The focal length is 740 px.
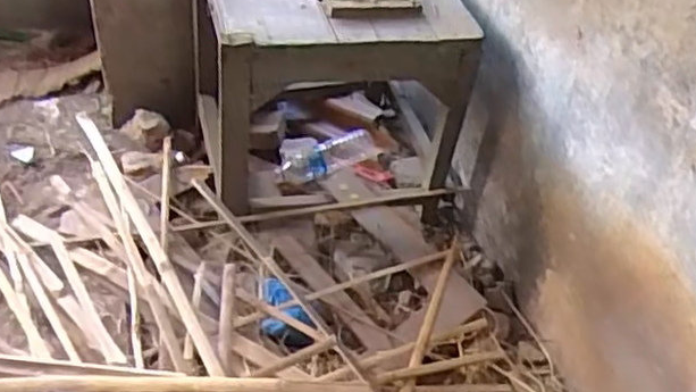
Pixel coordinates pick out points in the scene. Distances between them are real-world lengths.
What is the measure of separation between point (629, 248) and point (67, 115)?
1184 mm

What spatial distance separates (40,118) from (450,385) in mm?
1012

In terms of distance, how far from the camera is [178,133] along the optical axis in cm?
160.6

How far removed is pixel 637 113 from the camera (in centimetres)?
92.6

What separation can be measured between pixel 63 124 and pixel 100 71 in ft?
0.45

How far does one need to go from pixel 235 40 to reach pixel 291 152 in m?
0.42

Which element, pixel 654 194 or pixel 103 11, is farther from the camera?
pixel 103 11

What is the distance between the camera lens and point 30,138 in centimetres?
153.1

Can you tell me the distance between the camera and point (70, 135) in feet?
5.00

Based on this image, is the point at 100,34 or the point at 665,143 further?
the point at 100,34

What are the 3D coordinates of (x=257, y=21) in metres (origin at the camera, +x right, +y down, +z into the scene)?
(-0.143, -0.277, 1.168)

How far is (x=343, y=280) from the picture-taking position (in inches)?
51.26

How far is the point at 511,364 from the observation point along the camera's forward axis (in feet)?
3.91

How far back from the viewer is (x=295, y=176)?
148.7 centimetres

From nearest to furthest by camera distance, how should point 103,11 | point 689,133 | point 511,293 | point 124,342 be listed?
point 689,133, point 124,342, point 511,293, point 103,11

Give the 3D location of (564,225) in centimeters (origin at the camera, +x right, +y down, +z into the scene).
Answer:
(33.3, 4.5, 112.6)

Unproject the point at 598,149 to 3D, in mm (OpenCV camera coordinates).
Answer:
(349, -65, 1011)

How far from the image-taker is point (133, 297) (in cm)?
123.0

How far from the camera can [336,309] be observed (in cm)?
123.9

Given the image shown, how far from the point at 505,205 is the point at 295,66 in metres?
0.45

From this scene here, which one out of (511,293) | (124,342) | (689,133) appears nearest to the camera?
(689,133)

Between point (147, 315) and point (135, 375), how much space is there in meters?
0.16

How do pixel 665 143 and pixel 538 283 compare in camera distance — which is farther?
pixel 538 283
